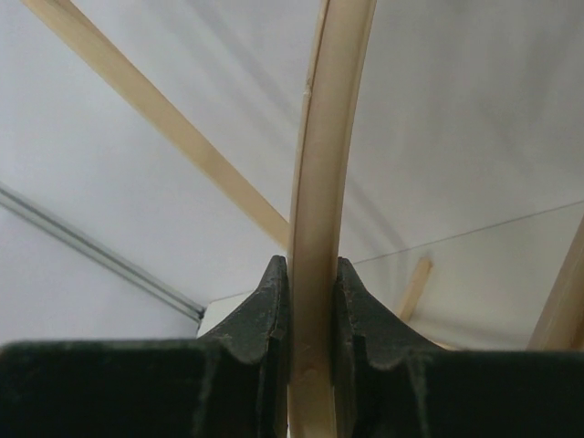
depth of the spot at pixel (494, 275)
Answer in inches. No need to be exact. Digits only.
21
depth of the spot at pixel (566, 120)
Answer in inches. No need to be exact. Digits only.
17
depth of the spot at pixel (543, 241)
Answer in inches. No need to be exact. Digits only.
20
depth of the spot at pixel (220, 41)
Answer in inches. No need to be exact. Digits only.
18
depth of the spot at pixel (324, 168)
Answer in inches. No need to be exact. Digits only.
4
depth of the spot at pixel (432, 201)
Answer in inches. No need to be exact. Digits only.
22
